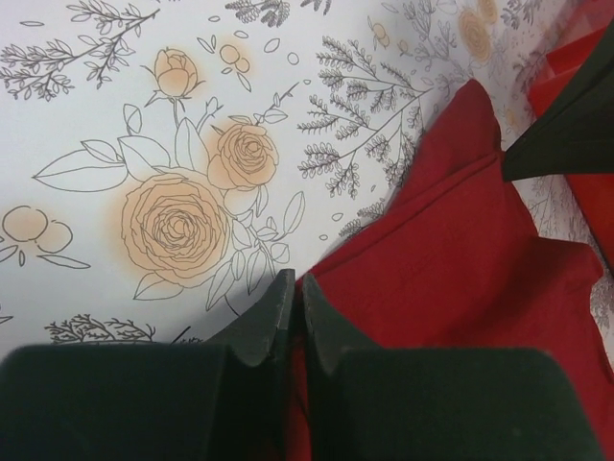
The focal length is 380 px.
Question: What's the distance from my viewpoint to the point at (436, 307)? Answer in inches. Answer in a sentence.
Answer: From where the picture was taken, the point at (436, 307) is about 7.5 inches away.

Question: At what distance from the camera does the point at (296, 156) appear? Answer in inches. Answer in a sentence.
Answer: The distance from the camera to the point at (296, 156) is 6.5 inches.

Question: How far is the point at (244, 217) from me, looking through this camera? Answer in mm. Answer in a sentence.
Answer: The point at (244, 217) lies at roughly 147 millimetres from the camera.

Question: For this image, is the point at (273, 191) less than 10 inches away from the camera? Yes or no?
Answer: yes

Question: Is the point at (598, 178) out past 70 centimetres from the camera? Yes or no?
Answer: no

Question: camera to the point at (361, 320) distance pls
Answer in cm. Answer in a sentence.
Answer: The distance between the lens and the point at (361, 320) is 16.4 centimetres.

